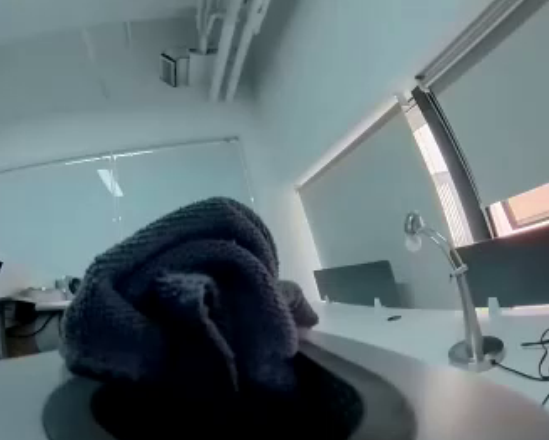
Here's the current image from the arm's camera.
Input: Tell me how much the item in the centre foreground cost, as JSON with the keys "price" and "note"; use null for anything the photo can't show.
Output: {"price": null, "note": "The price can't be told from the photo."}
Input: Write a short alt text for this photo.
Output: Crumpled dark cloth in a room with windows
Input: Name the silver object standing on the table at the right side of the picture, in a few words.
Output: a desk lamp
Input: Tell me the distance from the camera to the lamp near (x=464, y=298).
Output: roughly 0.58 m
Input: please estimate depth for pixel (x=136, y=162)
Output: roughly 1.95 m
